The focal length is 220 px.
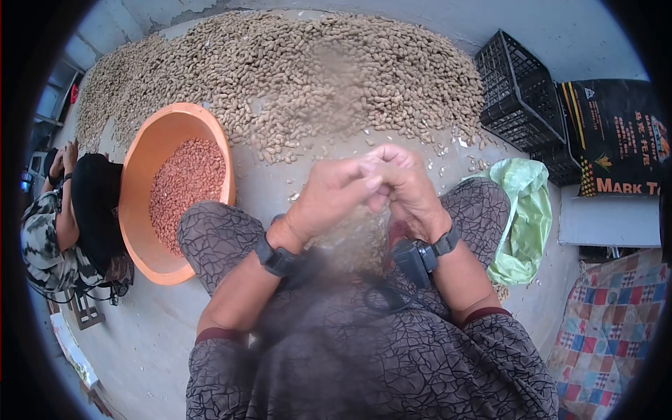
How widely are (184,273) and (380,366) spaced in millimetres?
465

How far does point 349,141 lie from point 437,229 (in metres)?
0.491

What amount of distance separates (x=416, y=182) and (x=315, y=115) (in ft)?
1.700

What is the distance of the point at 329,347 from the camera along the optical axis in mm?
228

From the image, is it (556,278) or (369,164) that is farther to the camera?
(556,278)

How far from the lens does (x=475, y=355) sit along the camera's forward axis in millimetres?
183

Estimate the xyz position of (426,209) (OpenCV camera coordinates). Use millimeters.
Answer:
(88, -4, 237)

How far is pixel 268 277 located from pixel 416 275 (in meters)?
0.248

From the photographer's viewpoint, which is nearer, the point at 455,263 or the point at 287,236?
the point at 287,236

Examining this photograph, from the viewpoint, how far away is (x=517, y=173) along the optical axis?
1.561 ft

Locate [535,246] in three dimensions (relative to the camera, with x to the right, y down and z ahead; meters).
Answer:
(0.629, 0.114, 0.521)

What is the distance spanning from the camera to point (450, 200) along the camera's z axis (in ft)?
1.131

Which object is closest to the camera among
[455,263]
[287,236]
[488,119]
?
[287,236]

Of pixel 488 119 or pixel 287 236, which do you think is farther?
pixel 488 119

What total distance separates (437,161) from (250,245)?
650 mm

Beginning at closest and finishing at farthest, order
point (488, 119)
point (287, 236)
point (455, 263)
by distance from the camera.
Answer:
point (287, 236), point (455, 263), point (488, 119)

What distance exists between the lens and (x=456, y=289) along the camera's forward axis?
27.4 cm

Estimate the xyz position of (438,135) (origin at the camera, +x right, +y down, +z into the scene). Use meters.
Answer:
(0.321, -0.282, 0.697)

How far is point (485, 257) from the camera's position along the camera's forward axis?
309 mm

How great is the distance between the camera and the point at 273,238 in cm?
22.3

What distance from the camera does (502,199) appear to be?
28.7cm

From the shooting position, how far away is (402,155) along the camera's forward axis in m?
0.249

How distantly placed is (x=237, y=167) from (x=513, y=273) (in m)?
0.923
